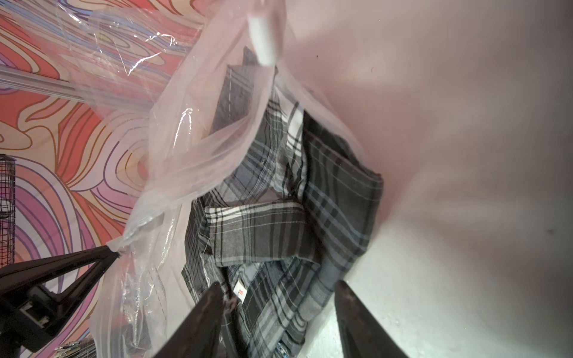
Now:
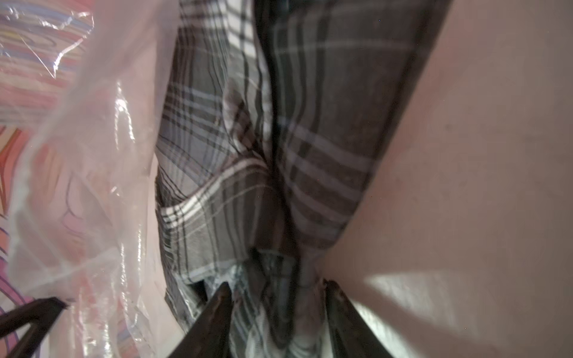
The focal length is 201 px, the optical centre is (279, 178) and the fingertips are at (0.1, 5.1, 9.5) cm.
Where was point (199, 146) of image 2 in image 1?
[246, 173]
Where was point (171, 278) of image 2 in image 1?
[195, 258]
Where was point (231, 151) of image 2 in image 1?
[274, 188]
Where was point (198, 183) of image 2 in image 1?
[239, 198]
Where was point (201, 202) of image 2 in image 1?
[242, 213]
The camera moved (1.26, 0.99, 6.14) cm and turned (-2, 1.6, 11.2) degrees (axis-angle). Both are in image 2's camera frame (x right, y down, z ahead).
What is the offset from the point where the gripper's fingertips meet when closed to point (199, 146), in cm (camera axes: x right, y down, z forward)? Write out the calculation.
In image 1: (246, 173)
Lens distortion: small
With the camera's turn undone = (246, 173) rotated by (2, -1.6, -11.2) degrees = (239, 173)
Parallax in x = 239 - 199 = 40 px
Pixels from centre = 239 - 279 = -40 px
Depth = (focal length * move right - pixels from centre * move ahead) / parallax = (201 * 1.26 - (-40) * 6.14) / 40 = (253.26 - (-245.6)) / 40 = 498.86 / 40 = 12.5 cm
Right of the camera = (x - centre x) * depth / focal length = (199 - 279) * 12.5 / 201 = -5.0 cm
Down from the camera = (y - centre y) * depth / focal length = (146 - 178) * 12.5 / 201 = -2.0 cm
Offset = (right, down, depth) - fingertips = (-5.0, -2.0, 12.5) - (0.1, 5.1, 9.5) = (-5.1, -7.1, 3.0) cm
Between the fingers? no
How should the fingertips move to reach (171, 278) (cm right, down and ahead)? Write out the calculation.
In image 1: (195, 258)
Lens distortion: small
With the camera's turn undone = (195, 258) rotated by (2, -1.6, -11.2) degrees = (206, 266)
Parallax in x = 206 - 171 = 35 px
Pixels from centre = 206 - 279 = -73 px
Depth = (focal length * move right - pixels from centre * move ahead) / parallax = (201 * 1.26 - (-73) * 6.14) / 35 = (253.26 - (-448.22)) / 35 = 701.48 / 35 = 20.0 cm
Right of the camera ~ -10.7 cm
Down from the camera ~ 9.3 cm
Offset = (right, down, depth) - fingertips = (-10.7, 9.3, 20.0) - (0.1, 5.1, 9.5) = (-10.8, 4.2, 10.5) cm
Between the fingers? no
